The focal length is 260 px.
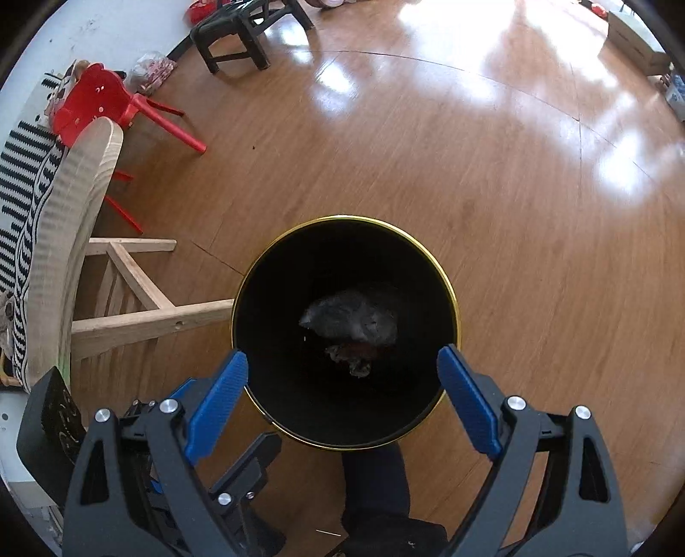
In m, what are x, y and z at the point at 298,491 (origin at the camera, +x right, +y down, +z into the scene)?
(-0.109, 0.502, 0.474)

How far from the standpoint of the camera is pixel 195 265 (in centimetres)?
63.3

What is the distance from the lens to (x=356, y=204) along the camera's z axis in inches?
21.06

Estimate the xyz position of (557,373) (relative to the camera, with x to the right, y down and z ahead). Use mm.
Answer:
(423, 184, 369)

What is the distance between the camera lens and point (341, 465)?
0.462 meters

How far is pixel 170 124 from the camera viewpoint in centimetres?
60.7

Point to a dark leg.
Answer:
[377, 484]

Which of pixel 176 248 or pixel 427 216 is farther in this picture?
pixel 176 248

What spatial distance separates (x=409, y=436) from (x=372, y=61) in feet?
3.271

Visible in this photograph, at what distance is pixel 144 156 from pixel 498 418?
4.667 feet

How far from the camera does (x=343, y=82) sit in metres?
0.610

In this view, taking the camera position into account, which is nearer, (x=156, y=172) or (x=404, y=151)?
(x=404, y=151)

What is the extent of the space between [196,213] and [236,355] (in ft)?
2.326

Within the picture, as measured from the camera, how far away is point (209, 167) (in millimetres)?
689

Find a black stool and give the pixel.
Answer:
(240, 34)

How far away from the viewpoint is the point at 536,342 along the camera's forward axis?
0.395 meters

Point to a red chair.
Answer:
(102, 102)

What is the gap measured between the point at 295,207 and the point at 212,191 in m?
0.297

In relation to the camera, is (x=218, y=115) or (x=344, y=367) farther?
(x=218, y=115)

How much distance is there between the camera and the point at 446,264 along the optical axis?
0.468 m
